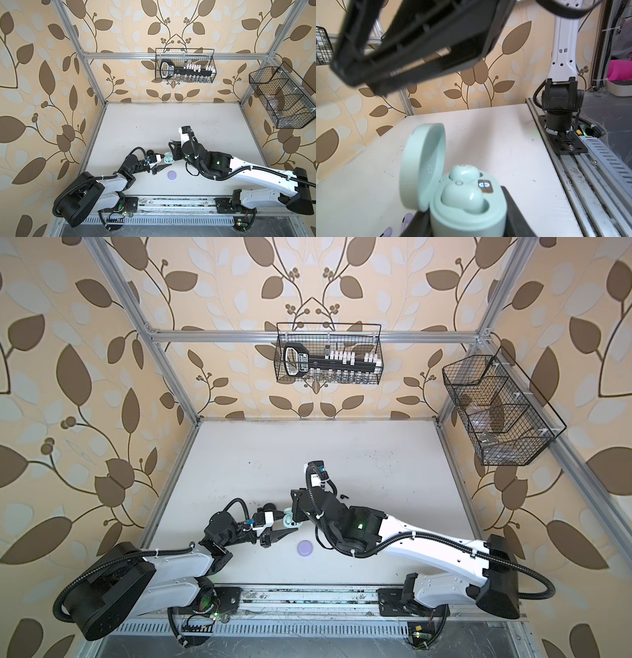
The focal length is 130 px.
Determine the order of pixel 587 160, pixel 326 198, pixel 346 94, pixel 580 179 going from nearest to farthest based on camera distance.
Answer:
pixel 580 179
pixel 587 160
pixel 326 198
pixel 346 94

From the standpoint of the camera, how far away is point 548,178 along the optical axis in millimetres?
294

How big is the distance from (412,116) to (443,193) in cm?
81.8

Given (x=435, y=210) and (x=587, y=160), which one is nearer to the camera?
(x=435, y=210)

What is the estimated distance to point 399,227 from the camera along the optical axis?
0.833 feet

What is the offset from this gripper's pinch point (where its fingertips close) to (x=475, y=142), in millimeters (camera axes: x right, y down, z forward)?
(10, 25, 360)

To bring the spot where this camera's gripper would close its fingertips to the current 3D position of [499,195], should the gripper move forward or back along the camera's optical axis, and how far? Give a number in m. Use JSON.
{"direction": "back", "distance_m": 0.023}

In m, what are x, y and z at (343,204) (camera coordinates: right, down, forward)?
(-0.332, 0.206, 0.323)

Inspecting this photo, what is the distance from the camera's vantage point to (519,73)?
66.6cm

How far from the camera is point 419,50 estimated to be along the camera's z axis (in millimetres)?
61

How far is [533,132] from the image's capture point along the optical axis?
1.454 feet

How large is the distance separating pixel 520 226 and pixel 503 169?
28.6 centimetres

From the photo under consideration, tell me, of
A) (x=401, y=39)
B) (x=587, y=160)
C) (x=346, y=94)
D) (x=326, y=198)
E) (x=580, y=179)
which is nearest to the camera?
(x=401, y=39)

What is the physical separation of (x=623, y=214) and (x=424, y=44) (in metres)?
0.346

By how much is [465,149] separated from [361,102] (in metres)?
0.545

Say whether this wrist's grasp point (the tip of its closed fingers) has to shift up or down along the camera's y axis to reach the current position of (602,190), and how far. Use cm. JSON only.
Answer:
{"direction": "down", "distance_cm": 7.2}

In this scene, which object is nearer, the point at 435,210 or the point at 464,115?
the point at 435,210

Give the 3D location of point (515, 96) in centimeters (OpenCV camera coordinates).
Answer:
(21.9, -10.9, 71.9)

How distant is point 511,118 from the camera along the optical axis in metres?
0.555

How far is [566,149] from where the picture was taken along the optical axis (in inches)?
13.44

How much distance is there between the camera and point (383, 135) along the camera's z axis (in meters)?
0.635

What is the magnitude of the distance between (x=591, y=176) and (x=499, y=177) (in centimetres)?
18.2

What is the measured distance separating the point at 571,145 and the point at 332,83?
0.836 metres

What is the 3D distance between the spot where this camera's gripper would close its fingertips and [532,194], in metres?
0.232

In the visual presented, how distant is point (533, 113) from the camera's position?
55.5 cm

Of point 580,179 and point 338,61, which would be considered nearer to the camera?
point 338,61

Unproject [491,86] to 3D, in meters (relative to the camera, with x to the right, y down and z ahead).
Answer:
(0.095, -0.161, 0.721)
